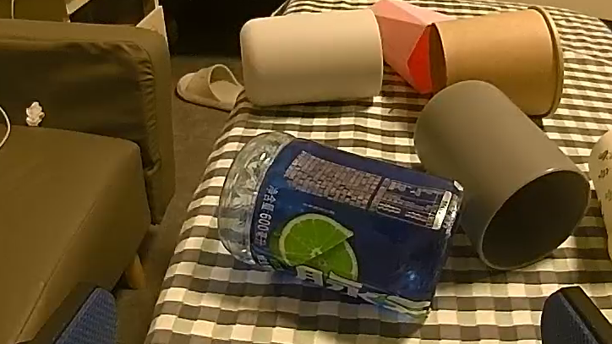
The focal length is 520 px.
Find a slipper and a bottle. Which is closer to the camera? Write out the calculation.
Slipper: pixel (212, 87), depth ≈ 137.9 cm
Bottle: pixel (325, 217), depth ≈ 22.7 cm
Compare the depths: 22.7 < 137.9
Answer: bottle
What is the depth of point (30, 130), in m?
0.734
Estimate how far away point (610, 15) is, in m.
1.277
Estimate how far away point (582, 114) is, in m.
0.399
